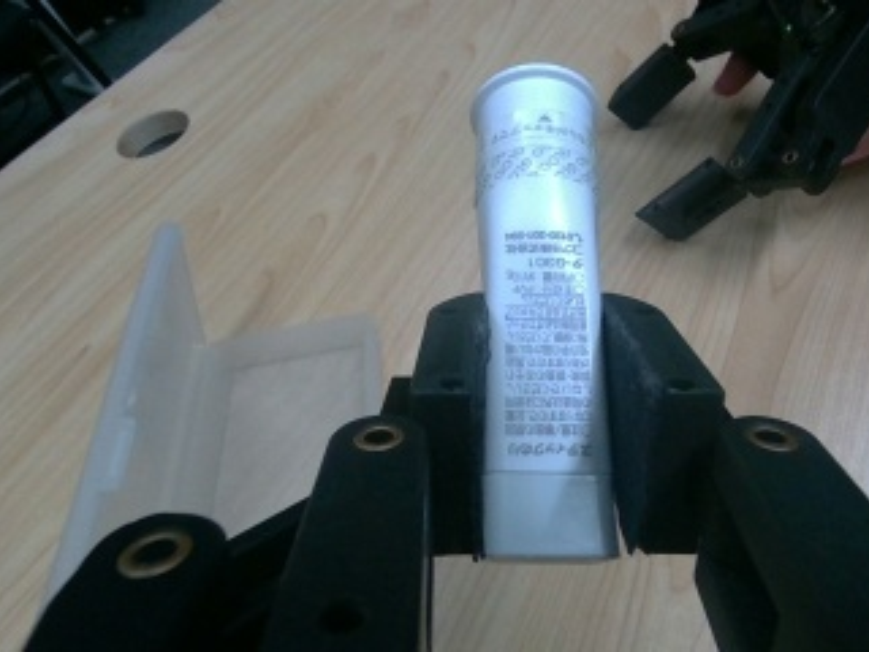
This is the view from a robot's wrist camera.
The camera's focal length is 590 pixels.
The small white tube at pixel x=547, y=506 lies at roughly 83 mm from the camera.
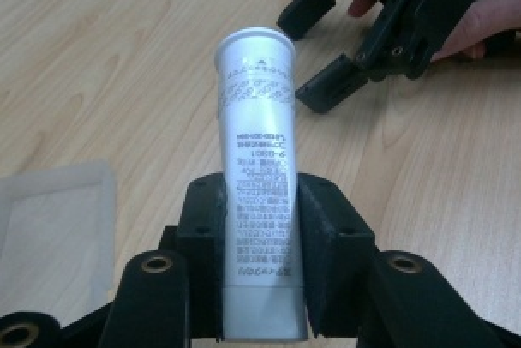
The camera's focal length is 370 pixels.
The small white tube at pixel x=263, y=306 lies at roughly 84 mm from the camera.
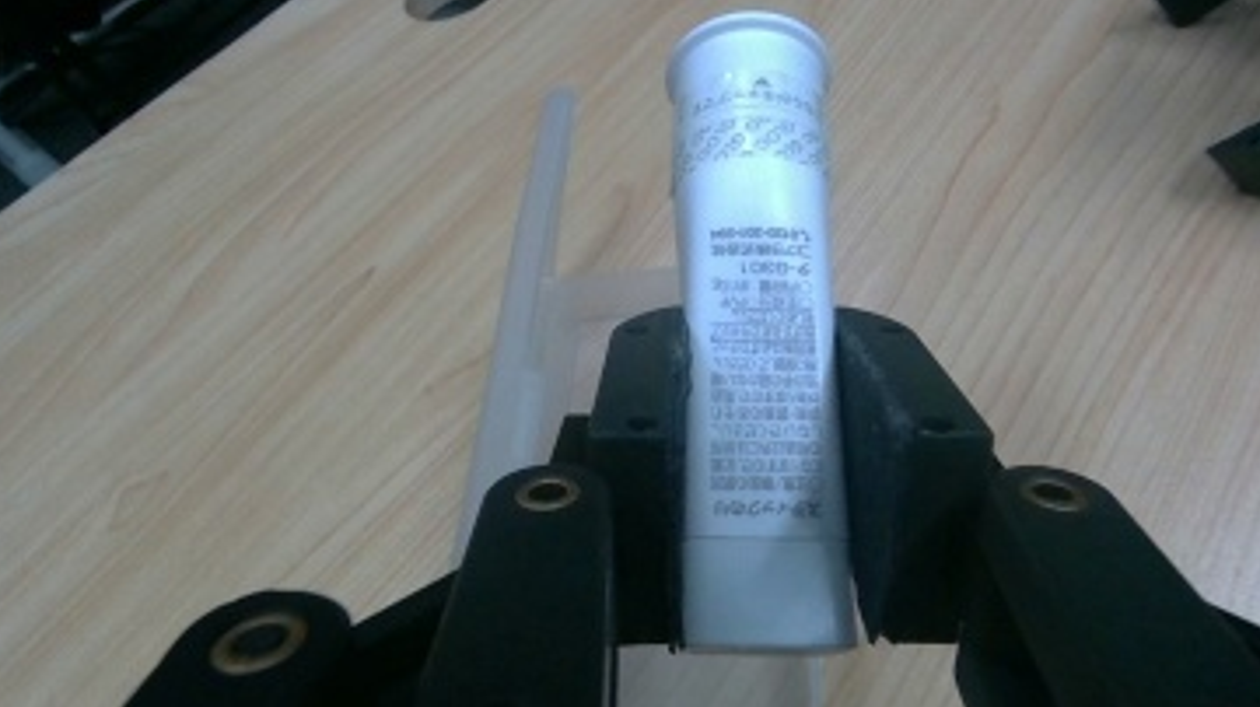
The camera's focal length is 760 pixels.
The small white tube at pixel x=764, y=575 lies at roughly 85 mm from the camera.
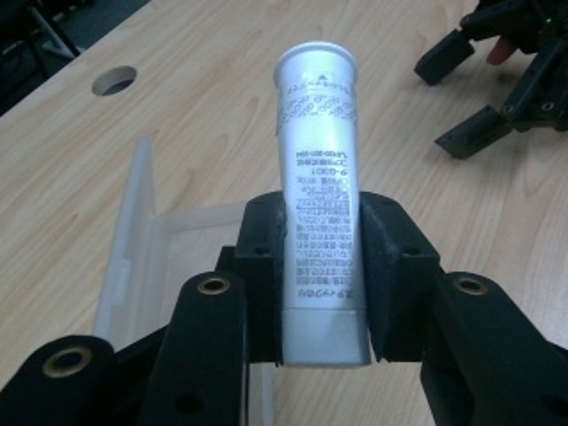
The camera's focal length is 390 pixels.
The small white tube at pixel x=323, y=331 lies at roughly 83 mm from the camera.
